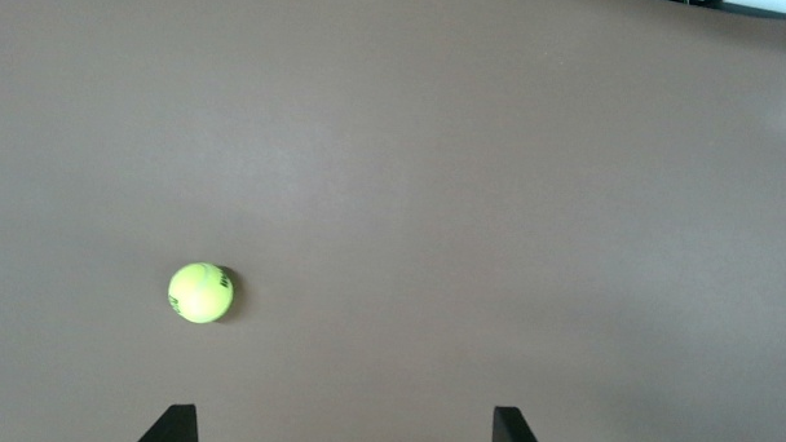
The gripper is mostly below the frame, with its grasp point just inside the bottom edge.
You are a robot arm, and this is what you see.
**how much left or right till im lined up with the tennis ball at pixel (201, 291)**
Close to 0.184 m left.

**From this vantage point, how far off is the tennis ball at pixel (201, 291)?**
Its depth is about 0.552 m.

